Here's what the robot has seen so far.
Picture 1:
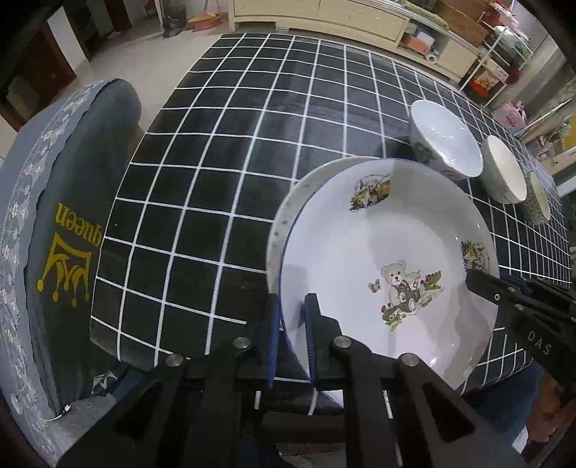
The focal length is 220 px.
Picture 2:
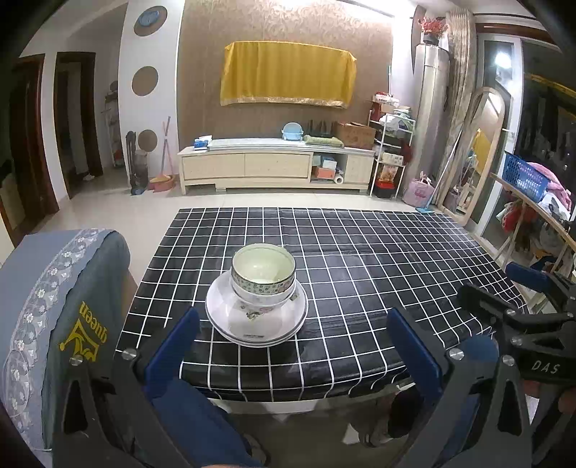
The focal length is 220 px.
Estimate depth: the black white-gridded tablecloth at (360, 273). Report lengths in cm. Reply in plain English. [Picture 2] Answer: Roughly 52.4 cm.
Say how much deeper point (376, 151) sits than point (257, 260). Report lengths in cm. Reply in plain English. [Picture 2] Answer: 147.0 cm, approximately.
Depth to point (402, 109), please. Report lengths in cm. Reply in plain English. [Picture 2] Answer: It's roughly 164.1 cm from the lens.
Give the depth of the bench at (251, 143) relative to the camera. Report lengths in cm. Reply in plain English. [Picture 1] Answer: Its depth is about 22.2 cm.
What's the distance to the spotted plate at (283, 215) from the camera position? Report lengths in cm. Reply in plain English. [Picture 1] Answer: It's 15.0 cm away.
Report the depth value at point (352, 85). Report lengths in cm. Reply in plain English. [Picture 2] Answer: It's 163.6 cm away.
